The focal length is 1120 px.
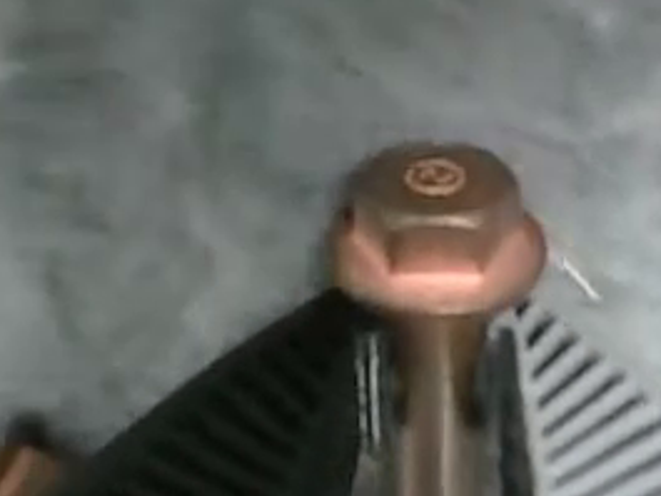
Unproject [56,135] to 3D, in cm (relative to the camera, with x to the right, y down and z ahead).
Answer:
(-2.5, -1.1, 10.7)

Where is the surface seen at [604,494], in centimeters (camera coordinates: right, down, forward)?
(2.2, 1.9, 9.0)

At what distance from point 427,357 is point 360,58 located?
3.1cm

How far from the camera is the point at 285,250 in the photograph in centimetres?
11.2

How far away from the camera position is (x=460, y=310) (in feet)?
0.35

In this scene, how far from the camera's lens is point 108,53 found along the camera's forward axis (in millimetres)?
102

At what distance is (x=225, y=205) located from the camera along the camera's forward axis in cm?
11.0

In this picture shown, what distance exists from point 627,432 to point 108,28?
0.188 feet

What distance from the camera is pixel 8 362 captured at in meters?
0.12

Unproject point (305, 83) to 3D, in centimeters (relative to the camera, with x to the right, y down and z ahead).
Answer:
(-0.2, -1.5, 10.2)

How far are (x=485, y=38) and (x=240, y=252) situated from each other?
0.107ft

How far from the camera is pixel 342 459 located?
0.378 ft

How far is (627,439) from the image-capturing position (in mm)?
94

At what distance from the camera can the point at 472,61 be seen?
99 mm

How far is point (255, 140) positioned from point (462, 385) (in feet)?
0.10

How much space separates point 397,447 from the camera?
11.7cm
